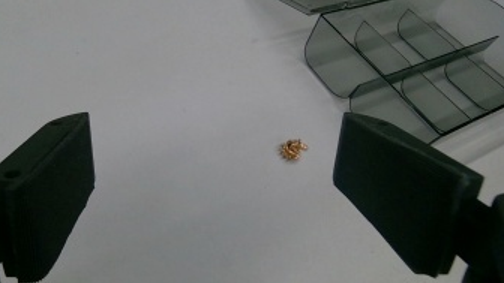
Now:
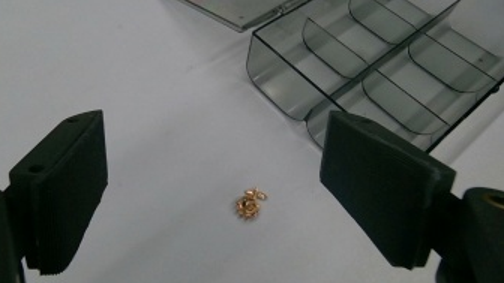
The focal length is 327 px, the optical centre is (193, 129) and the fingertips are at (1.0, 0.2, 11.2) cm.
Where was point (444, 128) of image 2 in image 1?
[470, 133]
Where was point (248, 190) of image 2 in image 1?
[292, 140]
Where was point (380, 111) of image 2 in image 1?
[411, 110]
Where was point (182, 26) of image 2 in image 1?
[252, 8]
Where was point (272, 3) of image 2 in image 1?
[336, 1]
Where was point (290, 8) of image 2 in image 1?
[353, 4]
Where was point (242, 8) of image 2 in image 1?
[310, 0]
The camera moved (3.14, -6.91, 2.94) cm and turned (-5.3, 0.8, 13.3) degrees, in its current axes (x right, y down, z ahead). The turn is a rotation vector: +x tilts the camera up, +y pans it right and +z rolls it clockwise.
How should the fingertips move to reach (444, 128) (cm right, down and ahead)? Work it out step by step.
In image 1: (470, 133)
Lens distortion: small
Corrected for the turn = (470, 133) rotated by (5.3, -0.8, -13.3) degrees = (456, 40)
Shift in y = 40 - 128 = -88 px
Pixels from centre = 40 - 129 = -89 px
Depth = (focal length × move down - pixels from centre × move ahead) / shift = (327 × (-6.91) - (-89) × 2.94) / (-88) = (-2259.57 - (-261.66)) / (-88) = -1997.91 / (-88) = 22.7 cm
Right of the camera ≈ 17.6 cm
Down from the camera ≈ -0.1 cm
Offset = (right, down, depth) - fingertips = (17.6, -0.1, 22.7) - (1.0, 0.2, 11.2) = (16.6, -0.3, 11.5) cm
Is that point where the fingertips would close? no
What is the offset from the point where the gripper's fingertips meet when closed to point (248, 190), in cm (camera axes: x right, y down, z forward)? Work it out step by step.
In image 1: (292, 140)
Lens distortion: small
Corrected for the turn = (292, 140) rotated by (5.3, -0.8, -13.3) degrees = (284, 87)
Shift in y = 87 - 190 = -103 px
Pixels from centre = 87 - 129 = -42 px
Depth = (focal length × move down - pixels from centre × move ahead) / shift = (327 × (-6.91) - (-42) × 2.94) / (-103) = (-2259.57 - (-123.48)) / (-103) = -2136.09 / (-103) = 20.7 cm
Right of the camera = (x - centre x) × depth / focal length = (248 - 193) × 20.7 / 327 = 3.5 cm
Down from the camera = (y - centre y) × depth / focal length = (190 - 129) × 20.7 / 327 = 3.9 cm
Offset = (right, down, depth) - fingertips = (3.5, 3.9, 20.7) - (1.0, 0.2, 11.2) = (2.5, 3.7, 9.5) cm
Is that point where the fingertips would close? no
